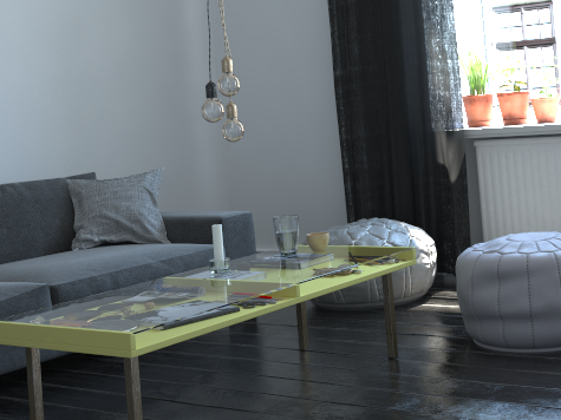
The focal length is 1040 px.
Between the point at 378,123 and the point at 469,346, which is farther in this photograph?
the point at 378,123

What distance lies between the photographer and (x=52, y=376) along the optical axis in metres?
4.25

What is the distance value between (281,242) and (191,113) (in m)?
2.49

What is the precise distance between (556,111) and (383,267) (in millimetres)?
1992

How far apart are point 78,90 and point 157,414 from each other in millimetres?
2587

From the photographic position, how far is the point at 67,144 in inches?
223

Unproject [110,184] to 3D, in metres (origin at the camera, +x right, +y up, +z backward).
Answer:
(-0.81, 0.13, -5.12)

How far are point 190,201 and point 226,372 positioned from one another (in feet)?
7.98

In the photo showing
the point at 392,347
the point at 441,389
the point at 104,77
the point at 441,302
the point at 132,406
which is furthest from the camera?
the point at 104,77

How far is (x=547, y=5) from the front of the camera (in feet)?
18.2

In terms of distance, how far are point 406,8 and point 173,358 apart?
2223mm

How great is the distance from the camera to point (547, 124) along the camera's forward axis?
5147 millimetres

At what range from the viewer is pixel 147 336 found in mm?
3033

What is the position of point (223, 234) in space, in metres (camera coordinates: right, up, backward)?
(-0.25, -0.10, -4.88)

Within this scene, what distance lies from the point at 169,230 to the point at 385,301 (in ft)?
4.90

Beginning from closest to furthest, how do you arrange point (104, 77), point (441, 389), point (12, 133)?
point (441, 389) → point (12, 133) → point (104, 77)

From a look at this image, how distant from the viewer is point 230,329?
188 inches

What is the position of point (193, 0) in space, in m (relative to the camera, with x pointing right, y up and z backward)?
(-0.54, 1.28, -6.34)

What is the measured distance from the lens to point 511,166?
532 centimetres

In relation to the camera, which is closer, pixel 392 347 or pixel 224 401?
pixel 224 401

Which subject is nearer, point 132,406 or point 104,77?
point 132,406

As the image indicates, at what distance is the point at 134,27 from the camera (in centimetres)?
598

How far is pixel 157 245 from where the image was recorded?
15.7ft
